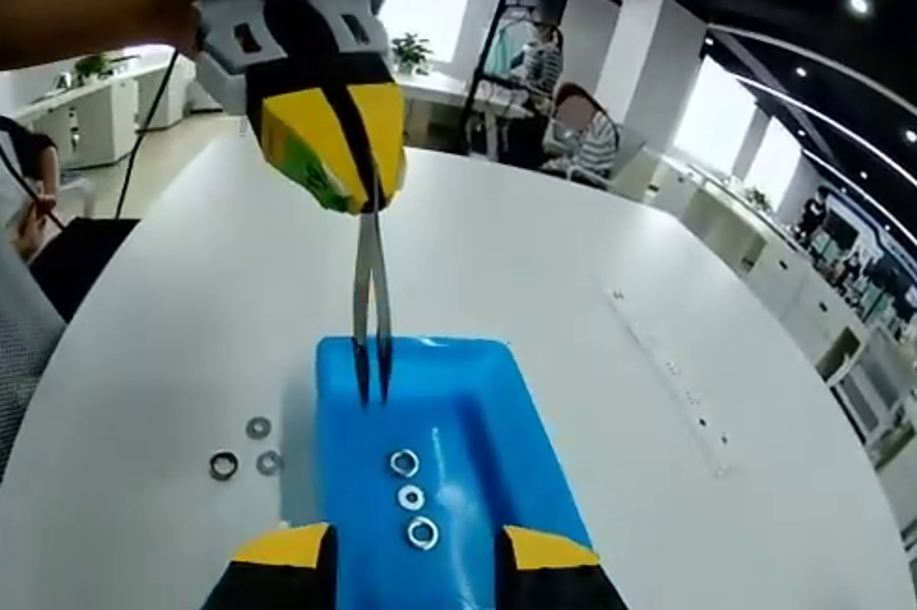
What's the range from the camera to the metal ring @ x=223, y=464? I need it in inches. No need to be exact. Around 8 inches
